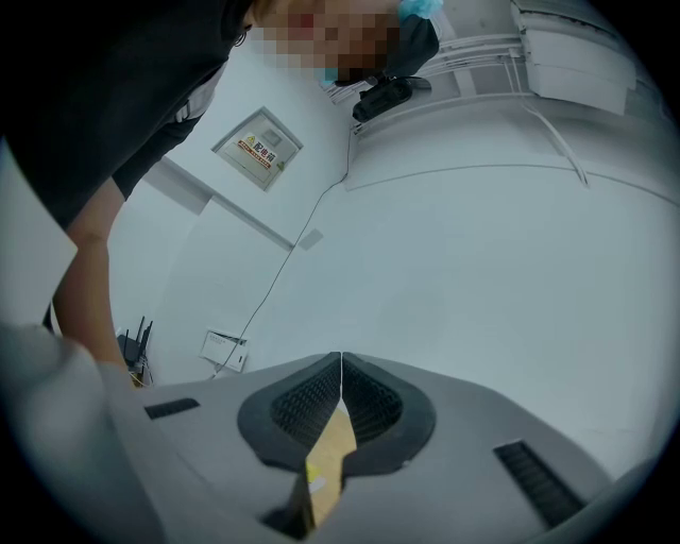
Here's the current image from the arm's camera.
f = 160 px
Is the spot at [412, 142] in excess of 2000 millimeters from the lens?
[a] No [b] Yes
Answer: a
What's the z-distance of the spot at [326, 196] from the camera?
[a] 2668 millimeters [b] 1287 millimeters
Answer: b
Determine whether the spot at [380, 320] is positioned at a distance of less than 340 millimeters from the camera.
[a] Yes [b] No
Answer: b
What depth would a depth sensor at the camera report for the spot at [476, 369]?
[a] 187 millimeters [b] 267 millimeters [c] 381 millimeters
Answer: c
